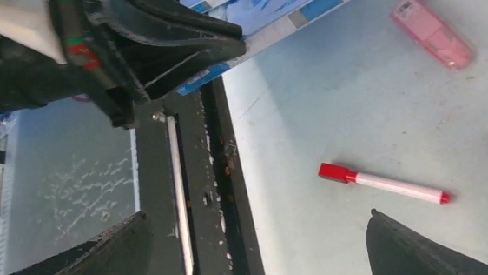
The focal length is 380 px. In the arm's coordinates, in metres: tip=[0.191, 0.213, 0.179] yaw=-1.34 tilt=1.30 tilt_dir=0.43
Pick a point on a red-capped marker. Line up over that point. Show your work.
Red-capped marker: at (332, 171)
Where the gripper would land: (387, 262)
Gap right in the picture ≈ -0.034 m
Gap up in the picture ≈ 0.077 m
Picture right, in the arm's axes = (cos(yaw), sin(yaw)) = (cos(-1.34), sin(-1.34)) = (0.229, -0.973)
Picture up, in the arm's axes = (-sin(yaw), cos(yaw)) = (0.973, 0.229)
Move = gap right × picture right + gap up × picture up = -0.034 × (0.229, -0.973) + 0.077 × (0.973, 0.229) = (0.067, 0.051) m
Goal = tip + move = (0.191, 0.213) + (0.067, 0.051) = (0.258, 0.264) m
Distance to move = √(0.067² + 0.051²) = 0.084 m
Lined up to begin with (within 0.02 m)? 0.084 ≥ 0.02, so no
